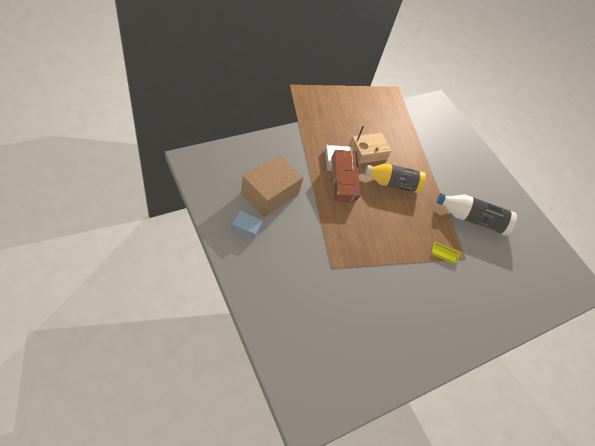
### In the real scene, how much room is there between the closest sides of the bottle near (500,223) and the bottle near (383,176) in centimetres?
4.9

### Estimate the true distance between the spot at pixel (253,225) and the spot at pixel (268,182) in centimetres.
11.3

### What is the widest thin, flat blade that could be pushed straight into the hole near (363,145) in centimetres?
2.7

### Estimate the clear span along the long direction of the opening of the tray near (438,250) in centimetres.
6.4

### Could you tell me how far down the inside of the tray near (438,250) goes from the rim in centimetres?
0.8

